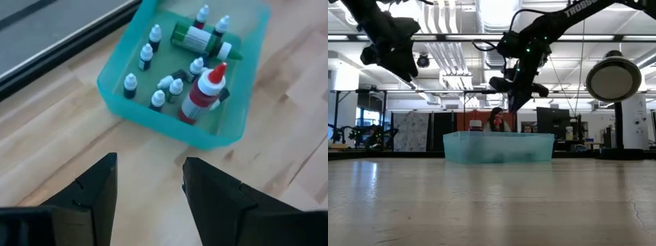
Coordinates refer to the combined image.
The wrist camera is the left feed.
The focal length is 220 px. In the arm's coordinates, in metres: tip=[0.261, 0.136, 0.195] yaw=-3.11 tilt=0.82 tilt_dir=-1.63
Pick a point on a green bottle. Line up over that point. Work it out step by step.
Green bottle: pixel (199, 40)
Spot straight below the gripper: (126, 208)
Gap right in the image ≈ 0.107 m
Gap up in the image ≈ 0.246 m
Image right, in the arm's axes = (cos(yaw), sin(yaw)) = (cos(-3.11), sin(-3.11)) = (-1.000, -0.032)
Image up, in the arm's axes = (-sin(yaw), cos(yaw)) = (0.032, -1.000)
Move = gap right × image right + gap up × image up = 0.107 × (-1.000, -0.032) + 0.246 × (0.032, -1.000) = (-0.099, -0.249) m
Goal = tip + move = (0.261, 0.136) + (-0.099, -0.249) = (0.162, -0.113) m
Distance to move = √((-0.099)² + (-0.249)²) = 0.268 m
Already lined up (within 0.02 m)? 0.268 ≥ 0.02, so no
